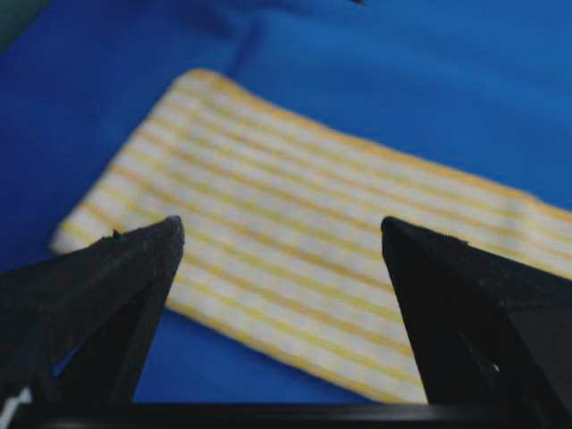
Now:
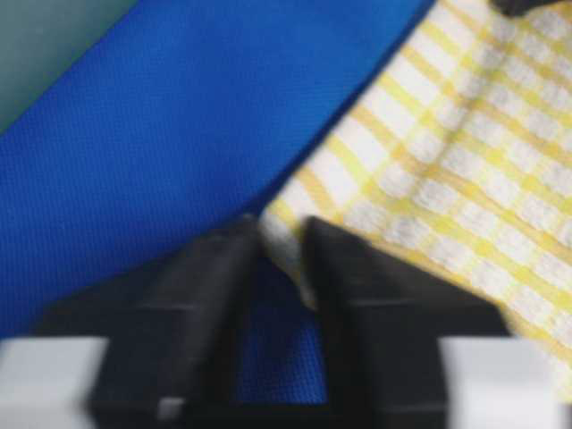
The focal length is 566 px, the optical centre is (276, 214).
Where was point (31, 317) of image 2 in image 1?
out of view
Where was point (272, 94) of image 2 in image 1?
[35, 153]
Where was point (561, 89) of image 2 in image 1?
[206, 127]
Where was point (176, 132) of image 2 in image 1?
out of view
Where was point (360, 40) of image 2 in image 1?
[89, 117]
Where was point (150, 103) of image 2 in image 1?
out of view
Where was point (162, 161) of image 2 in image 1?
out of view
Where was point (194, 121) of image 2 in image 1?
out of view
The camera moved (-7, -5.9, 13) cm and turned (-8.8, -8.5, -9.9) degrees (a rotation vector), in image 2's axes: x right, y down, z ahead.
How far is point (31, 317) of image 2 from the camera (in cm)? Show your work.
Match in image 1: out of view, so can't triangulate
Depth by eye ~ 15.4 cm
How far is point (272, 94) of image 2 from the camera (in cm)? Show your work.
Match in image 1: (35, 153)
Lens distortion: small
With the camera's turn undone = (35, 153) rotated by (8.8, 8.5, 9.9) degrees = (143, 35)
Parallax in x = 143 - 272 = -129 px
Pixels from centre = 143 - 276 = -133 px
Depth = (focal length * move right - pixels from centre * move ahead) / parallax = (566 * (-7) - (-133) * 13) / (-129) = (-3962 - (-1729)) / (-129) = -2233 / (-129) = 17.3 cm
